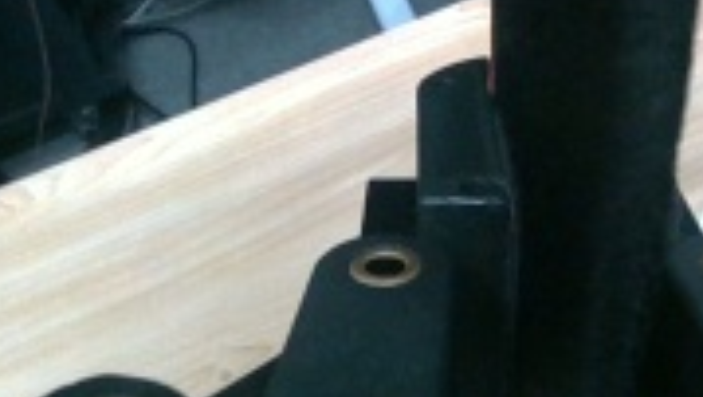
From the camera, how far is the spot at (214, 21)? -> 176.9 centimeters
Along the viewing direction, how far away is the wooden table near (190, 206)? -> 45.1 centimeters
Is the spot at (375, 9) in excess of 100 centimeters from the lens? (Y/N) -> Y
